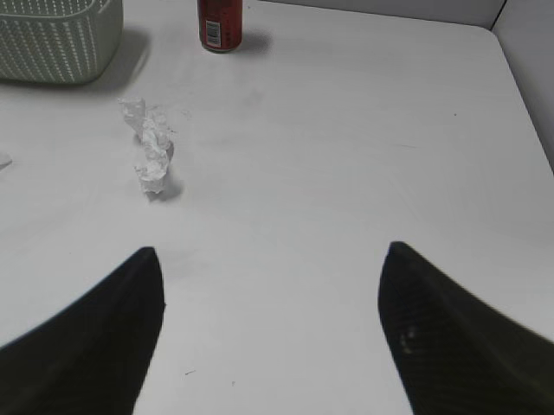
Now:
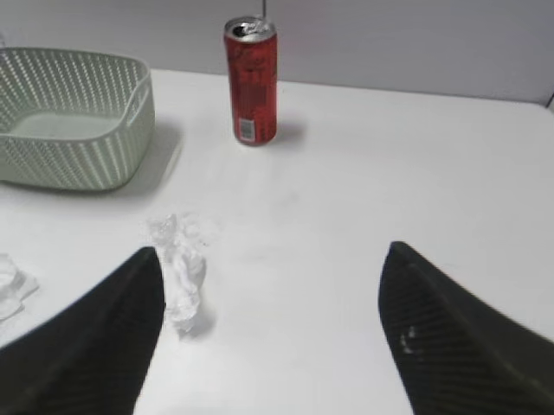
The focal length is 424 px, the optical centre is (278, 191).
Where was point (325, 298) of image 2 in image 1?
[285, 173]
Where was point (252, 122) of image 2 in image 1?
[218, 24]
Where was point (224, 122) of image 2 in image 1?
[191, 32]
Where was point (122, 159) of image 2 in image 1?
[91, 48]
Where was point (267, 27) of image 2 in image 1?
out of view
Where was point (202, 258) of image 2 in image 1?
[170, 140]
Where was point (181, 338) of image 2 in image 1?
[151, 200]
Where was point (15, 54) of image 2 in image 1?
out of view
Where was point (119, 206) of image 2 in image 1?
[89, 97]
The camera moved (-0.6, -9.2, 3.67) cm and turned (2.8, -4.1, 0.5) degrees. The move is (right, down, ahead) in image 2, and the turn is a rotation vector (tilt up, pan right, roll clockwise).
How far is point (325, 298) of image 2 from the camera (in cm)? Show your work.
In image 1: (285, 173)
Lens distortion: small
Corrected for the turn = (285, 173) rotated by (-2.8, 4.1, -0.5) degrees = (315, 194)
Parallax in y = 194 - 298 = -104 px
Pixels from centre = 194 - 191 = 3 px
Depth = (focal length × move down - pixels from centre × move ahead) / parallax = (424 × (-9.2) - 3 × 3.67) / (-104) = (-3900.8 - 11.01) / (-104) = -3911.81 / (-104) = 37.6 cm
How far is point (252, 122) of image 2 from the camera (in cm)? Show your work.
In image 1: (218, 24)
Lens distortion: small
Corrected for the turn = (218, 24) rotated by (-2.8, 4.1, -0.5) degrees = (248, 49)
Parallax in y = 49 - 122 = -73 px
Pixels from centre = 49 - 191 = -142 px
Depth = (focal length × move down - pixels from centre × move ahead) / parallax = (424 × (-9.2) - (-142) × 3.67) / (-73) = (-3900.8 - (-521.14)) / (-73) = -3379.66 / (-73) = 46.3 cm
